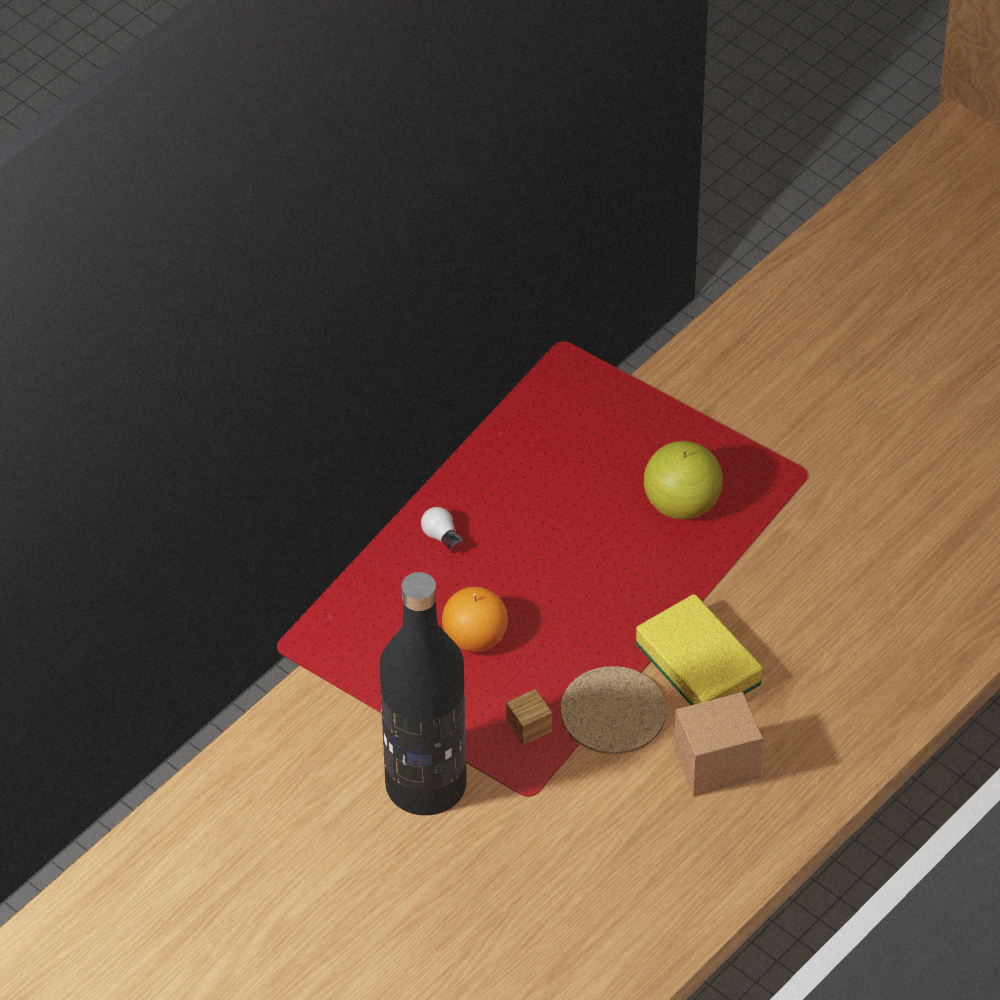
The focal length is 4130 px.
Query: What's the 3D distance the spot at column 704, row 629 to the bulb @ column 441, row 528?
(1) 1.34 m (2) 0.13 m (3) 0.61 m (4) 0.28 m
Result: (4)
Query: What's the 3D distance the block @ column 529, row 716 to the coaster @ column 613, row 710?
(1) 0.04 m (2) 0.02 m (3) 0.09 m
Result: (3)
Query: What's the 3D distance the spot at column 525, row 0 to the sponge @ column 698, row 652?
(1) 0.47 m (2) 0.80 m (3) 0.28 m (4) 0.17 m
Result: (2)
